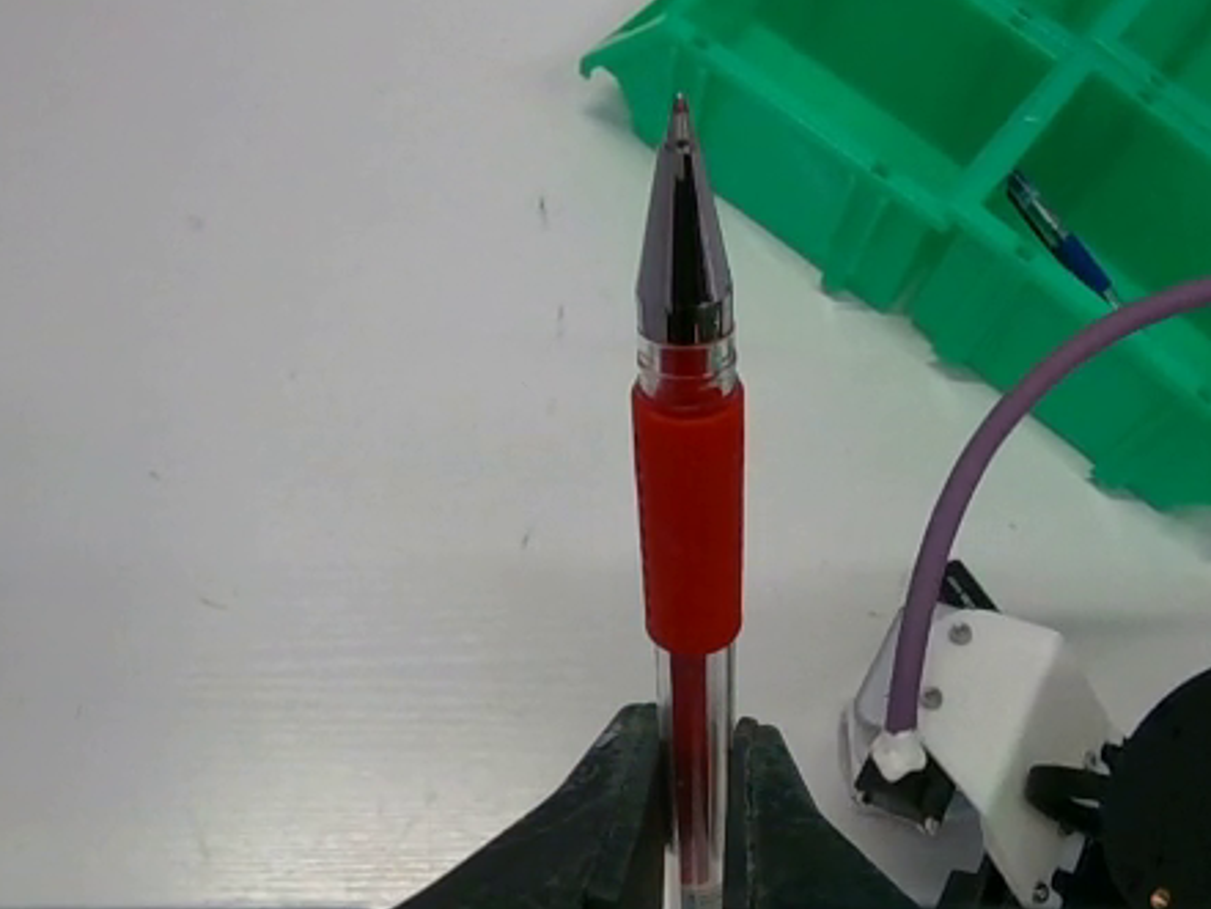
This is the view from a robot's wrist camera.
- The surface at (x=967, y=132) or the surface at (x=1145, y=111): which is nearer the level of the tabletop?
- The surface at (x=967, y=132) is lower.
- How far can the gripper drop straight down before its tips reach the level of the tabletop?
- The tips are 25 cm up.
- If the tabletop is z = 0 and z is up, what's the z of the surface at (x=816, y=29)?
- Its height is 2 cm.
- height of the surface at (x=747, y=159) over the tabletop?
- Its height is 4 cm.
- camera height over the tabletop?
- It's 40 cm up.
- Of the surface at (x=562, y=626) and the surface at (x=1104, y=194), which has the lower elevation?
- It's the surface at (x=562, y=626).
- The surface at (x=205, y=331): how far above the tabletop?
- It's 0 cm up.
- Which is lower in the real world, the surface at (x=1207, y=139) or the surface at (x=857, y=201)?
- It's the surface at (x=857, y=201).
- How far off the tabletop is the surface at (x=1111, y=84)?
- Its height is 8 cm.
